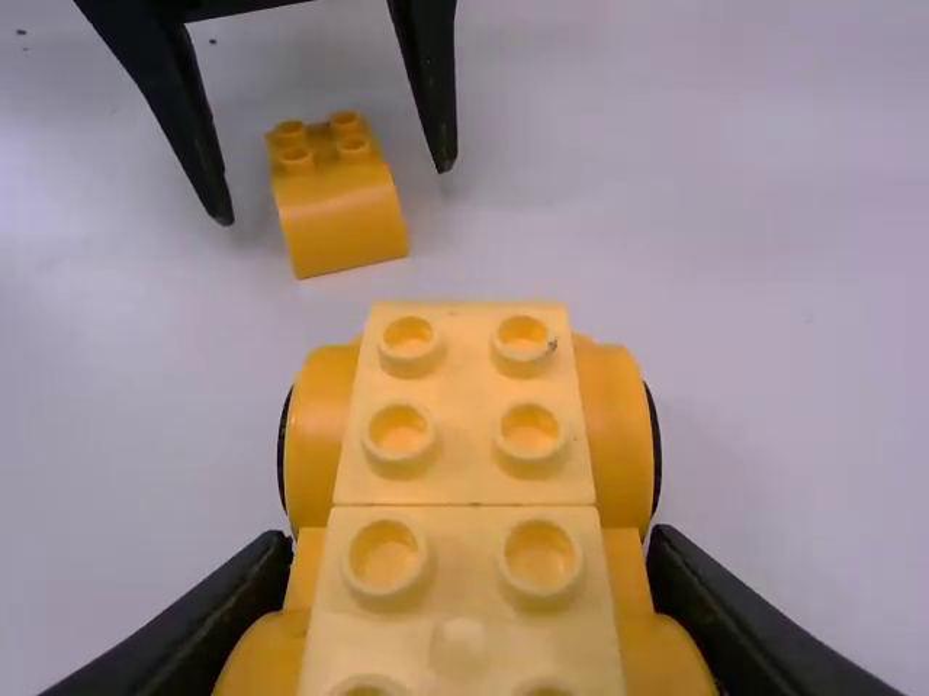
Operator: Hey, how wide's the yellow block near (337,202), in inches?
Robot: About 1.2 inches.
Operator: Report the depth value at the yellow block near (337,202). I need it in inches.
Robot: About 6.0 inches.
